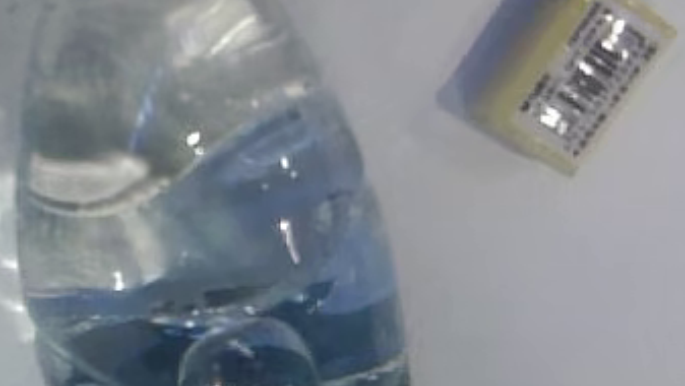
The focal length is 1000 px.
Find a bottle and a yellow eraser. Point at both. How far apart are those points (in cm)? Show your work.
Bottle: at (220, 324), depth ~ 14.0 cm
Yellow eraser: at (562, 66), depth ~ 17.7 cm
Gap across the image ~ 7.3 cm
Depth gap = 17.7 - 14.0 = 3.7 cm
Total distance = sqrt(gap across the image**2 + depth gap**2) = sqrt(7.3**2 + 3.7**2) = 8.2 cm
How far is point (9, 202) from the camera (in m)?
0.184
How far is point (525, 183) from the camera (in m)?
0.197
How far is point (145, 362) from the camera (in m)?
0.142
